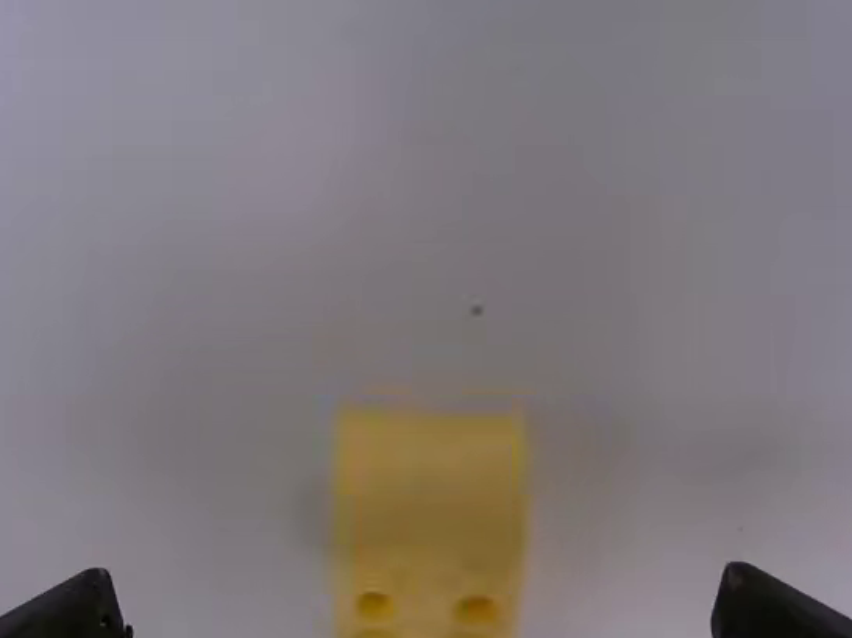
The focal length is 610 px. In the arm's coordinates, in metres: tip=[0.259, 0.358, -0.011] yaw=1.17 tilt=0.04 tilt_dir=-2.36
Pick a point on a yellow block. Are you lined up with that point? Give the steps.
Yellow block: pixel (431, 485)
Where the gripper would land: (419, 587)
Error right in the image ≈ 0.001 m
Error up in the image ≈ 0.016 m
Image right, in the arm's axes = (cos(yaw), sin(yaw)) = (cos(1.17), sin(1.17)) = (0.390, 0.921)
Image up, in the arm's axes = (-sin(yaw), cos(yaw)) = (-0.921, 0.390)
Move = error right × image right + error up × image up = 0.001 × (0.390, 0.921) + 0.016 × (-0.921, 0.390) = (-0.014, 0.007) m
New position = tip + move = (0.259, 0.358) + (-0.014, 0.007) = (0.245, 0.365) m
Distance to move = √((-0.014)² + 0.007²) = 0.016 m
Lined up (within 0.02 m)? 0.016 < 0.02, so yes
